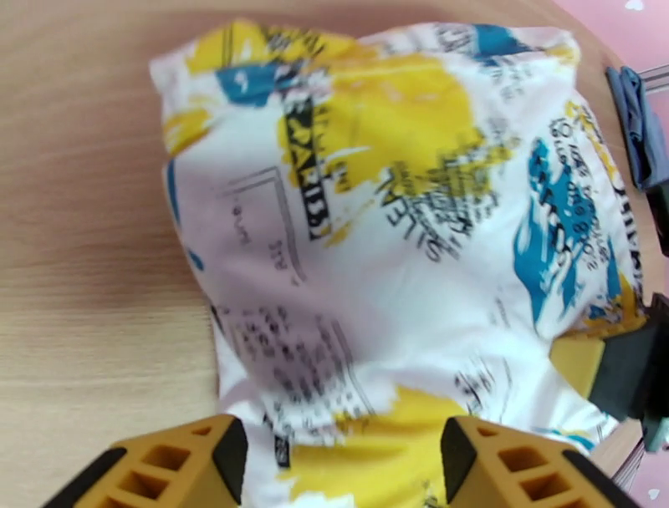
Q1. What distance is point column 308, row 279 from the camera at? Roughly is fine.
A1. Depth: 13 cm.

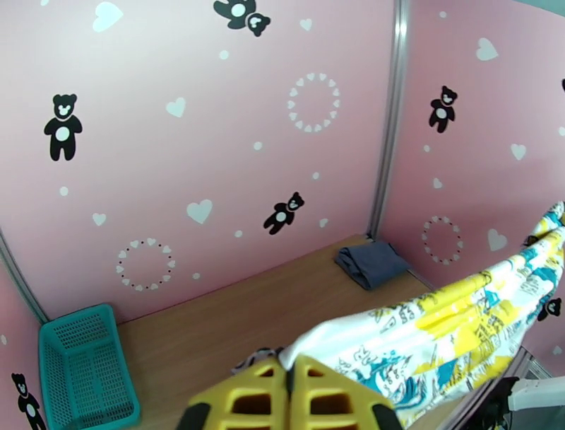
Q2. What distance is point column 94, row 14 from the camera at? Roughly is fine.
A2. Depth: 36 cm.

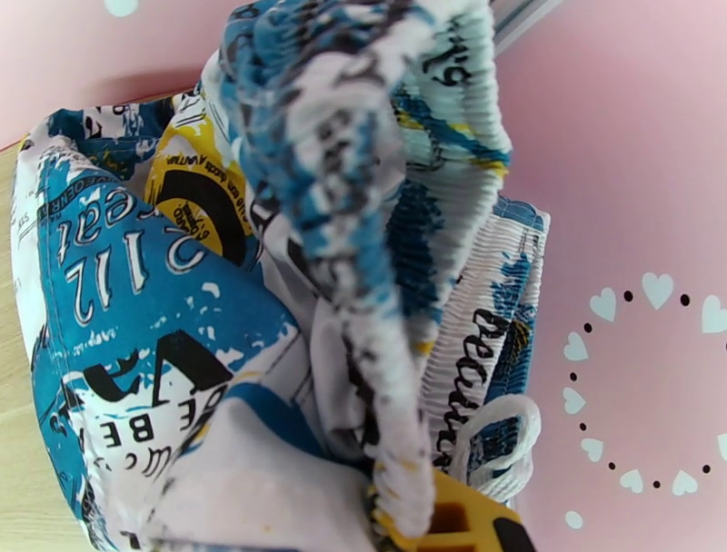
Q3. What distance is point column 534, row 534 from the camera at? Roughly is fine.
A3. Depth: 32 cm.

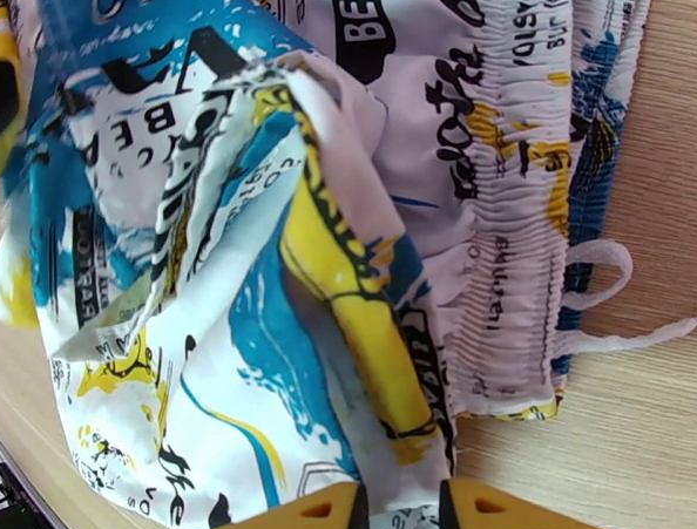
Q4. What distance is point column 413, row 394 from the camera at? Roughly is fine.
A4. Depth: 9 cm.

